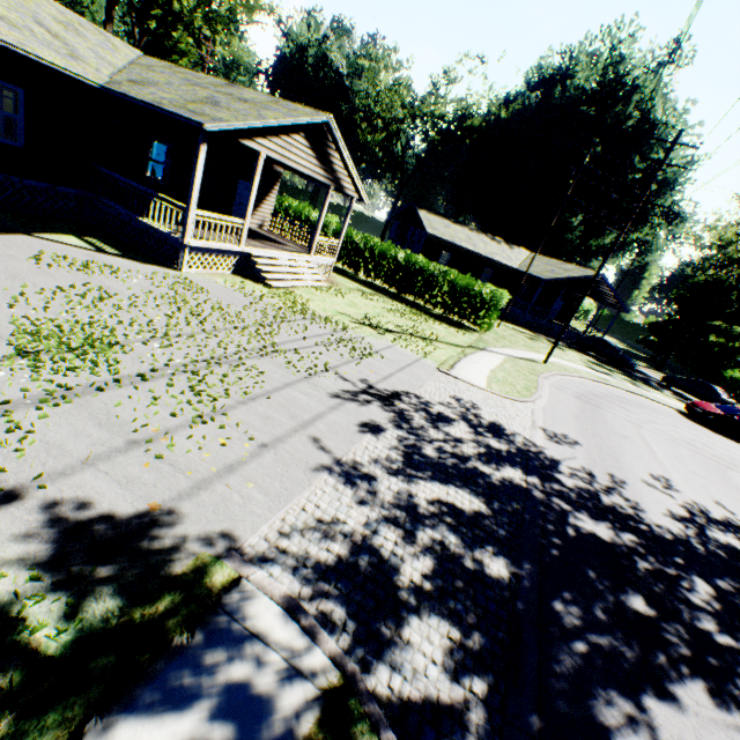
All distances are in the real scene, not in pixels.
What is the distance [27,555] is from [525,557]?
6235 millimetres

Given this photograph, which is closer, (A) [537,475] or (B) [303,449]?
(B) [303,449]

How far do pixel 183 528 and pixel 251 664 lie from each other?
5.47 ft

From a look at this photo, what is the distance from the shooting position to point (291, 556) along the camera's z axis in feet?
14.3

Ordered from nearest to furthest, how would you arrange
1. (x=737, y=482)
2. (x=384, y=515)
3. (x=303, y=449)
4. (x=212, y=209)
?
(x=384, y=515) < (x=303, y=449) < (x=737, y=482) < (x=212, y=209)

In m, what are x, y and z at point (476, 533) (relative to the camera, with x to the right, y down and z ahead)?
(1.70, 2.60, 5.89)

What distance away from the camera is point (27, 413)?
4816 mm

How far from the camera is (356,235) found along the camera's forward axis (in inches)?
954

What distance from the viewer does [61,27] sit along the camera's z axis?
41.5 ft

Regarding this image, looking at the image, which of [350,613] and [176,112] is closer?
[350,613]

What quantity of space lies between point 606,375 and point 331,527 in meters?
26.3

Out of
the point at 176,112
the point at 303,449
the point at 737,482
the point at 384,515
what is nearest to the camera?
the point at 384,515

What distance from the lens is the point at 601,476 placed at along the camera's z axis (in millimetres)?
9719

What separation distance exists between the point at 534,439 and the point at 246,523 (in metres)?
8.38

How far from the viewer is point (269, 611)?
367 cm

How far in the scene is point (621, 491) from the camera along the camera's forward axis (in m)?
9.33

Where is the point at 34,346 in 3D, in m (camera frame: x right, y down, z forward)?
(-5.58, -0.39, 6.14)

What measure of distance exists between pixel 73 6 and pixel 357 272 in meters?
72.9

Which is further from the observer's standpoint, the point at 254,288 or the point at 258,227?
the point at 258,227

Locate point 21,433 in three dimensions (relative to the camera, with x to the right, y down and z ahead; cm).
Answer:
(-433, 78, 459)

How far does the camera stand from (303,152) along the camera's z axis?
584 inches

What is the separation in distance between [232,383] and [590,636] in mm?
6944

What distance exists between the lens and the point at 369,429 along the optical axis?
25.2ft
